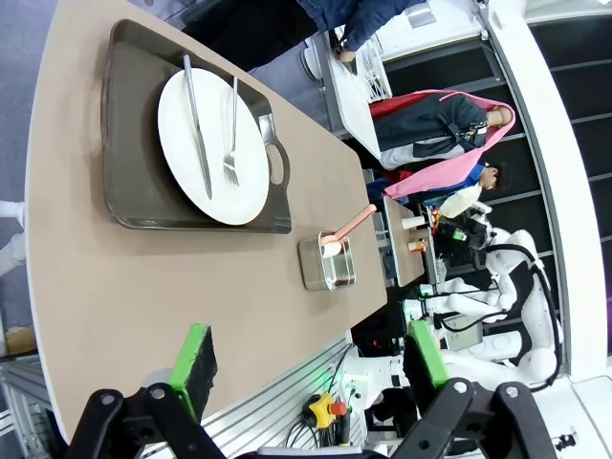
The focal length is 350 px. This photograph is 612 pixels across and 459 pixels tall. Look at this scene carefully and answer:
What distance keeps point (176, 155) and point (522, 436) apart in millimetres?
452

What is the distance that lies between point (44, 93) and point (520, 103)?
205.46 inches

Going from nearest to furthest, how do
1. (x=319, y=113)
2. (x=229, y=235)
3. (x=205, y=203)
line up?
(x=205, y=203) → (x=229, y=235) → (x=319, y=113)

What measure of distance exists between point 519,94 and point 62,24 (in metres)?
5.148

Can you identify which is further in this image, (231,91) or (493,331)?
(493,331)

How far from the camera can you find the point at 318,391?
959 mm

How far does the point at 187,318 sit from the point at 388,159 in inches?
76.66

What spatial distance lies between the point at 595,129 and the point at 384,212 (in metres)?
3.875

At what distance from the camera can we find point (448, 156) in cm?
200.7

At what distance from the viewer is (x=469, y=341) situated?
2.831 meters

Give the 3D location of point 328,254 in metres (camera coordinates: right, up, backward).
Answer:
(0.050, -0.044, -0.751)

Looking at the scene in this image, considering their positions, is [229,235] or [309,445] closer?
[229,235]

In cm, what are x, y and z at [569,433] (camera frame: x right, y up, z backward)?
(63.0, -47.4, -55.1)

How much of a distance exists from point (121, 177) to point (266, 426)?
0.624 metres

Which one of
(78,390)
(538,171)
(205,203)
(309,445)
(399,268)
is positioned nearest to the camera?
(78,390)

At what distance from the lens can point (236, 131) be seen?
0.563 metres

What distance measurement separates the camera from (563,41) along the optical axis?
3496 mm

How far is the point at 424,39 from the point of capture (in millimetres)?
4469

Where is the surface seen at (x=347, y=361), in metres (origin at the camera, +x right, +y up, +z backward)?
(0.146, -0.439, -1.140)

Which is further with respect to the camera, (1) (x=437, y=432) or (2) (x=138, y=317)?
(2) (x=138, y=317)

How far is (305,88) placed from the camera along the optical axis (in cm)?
321.0

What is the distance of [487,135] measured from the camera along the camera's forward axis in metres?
1.897

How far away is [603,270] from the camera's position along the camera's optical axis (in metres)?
3.363
